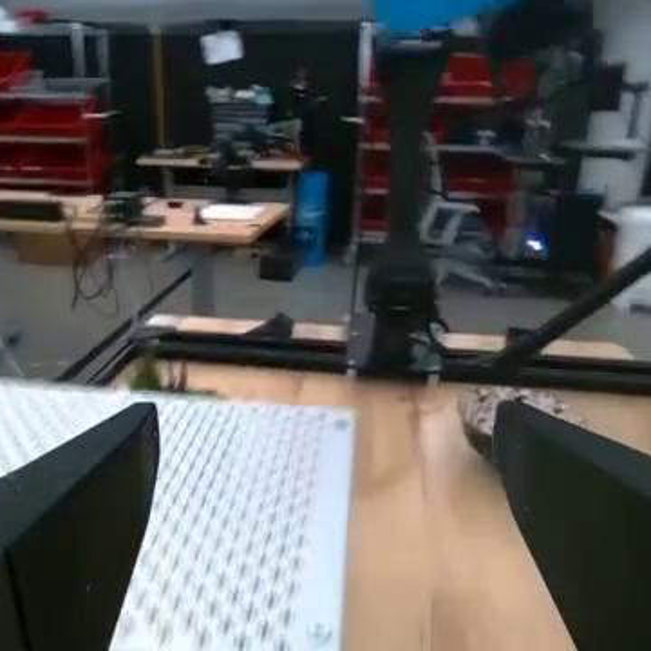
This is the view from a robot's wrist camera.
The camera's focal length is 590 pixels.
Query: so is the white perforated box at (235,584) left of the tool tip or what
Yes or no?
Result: yes
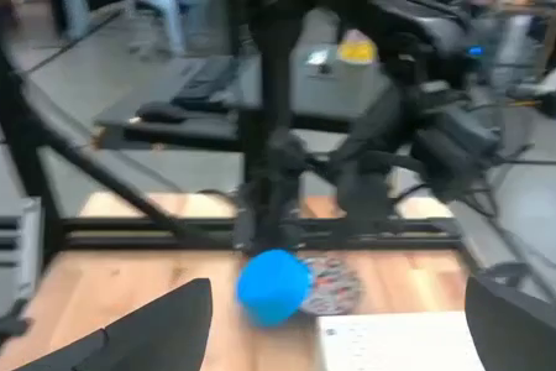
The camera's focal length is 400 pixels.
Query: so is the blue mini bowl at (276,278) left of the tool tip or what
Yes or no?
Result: yes
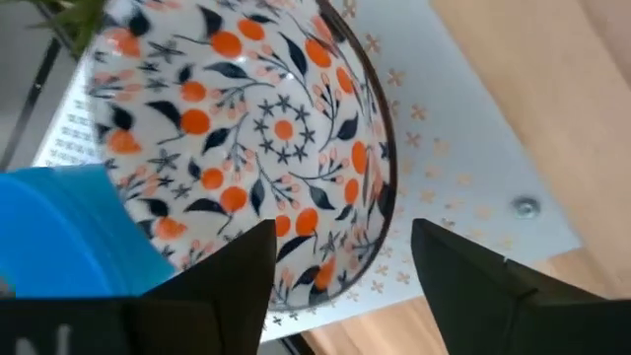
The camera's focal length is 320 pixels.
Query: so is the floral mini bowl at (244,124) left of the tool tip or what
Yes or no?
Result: yes
